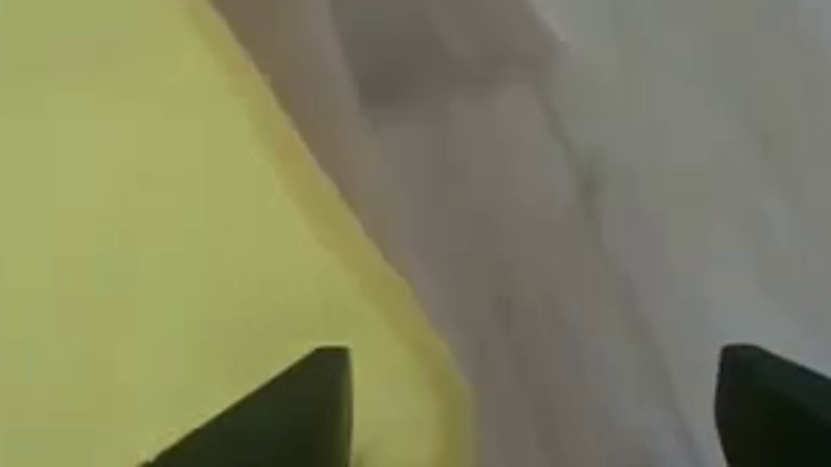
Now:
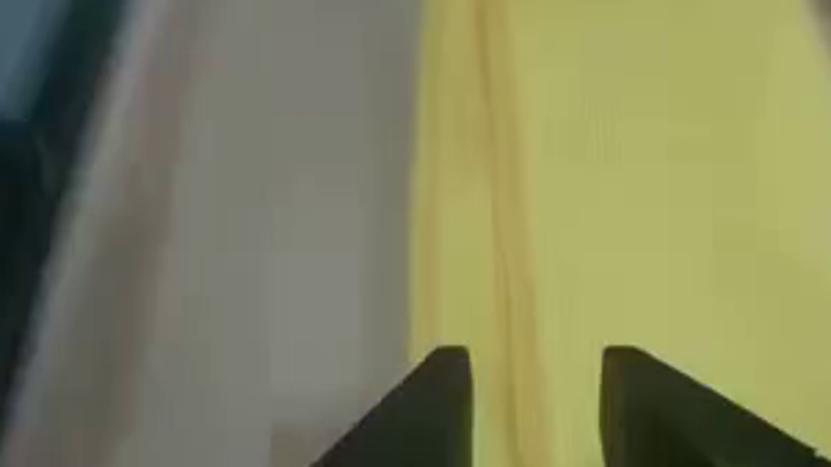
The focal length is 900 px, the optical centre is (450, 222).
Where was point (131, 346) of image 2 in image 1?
out of view
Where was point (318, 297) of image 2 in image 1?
out of view
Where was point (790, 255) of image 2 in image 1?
out of view
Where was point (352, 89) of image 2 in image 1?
out of view
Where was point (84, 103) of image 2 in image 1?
out of view
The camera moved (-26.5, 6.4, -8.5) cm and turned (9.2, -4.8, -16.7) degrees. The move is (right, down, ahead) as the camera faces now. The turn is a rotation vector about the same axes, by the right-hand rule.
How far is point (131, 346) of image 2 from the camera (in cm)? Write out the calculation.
In image 1: out of view, so can't triangulate
Estimated depth: about 19.2 cm
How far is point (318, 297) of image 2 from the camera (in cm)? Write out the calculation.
In image 1: out of view, so can't triangulate
Estimated depth: about 19.9 cm
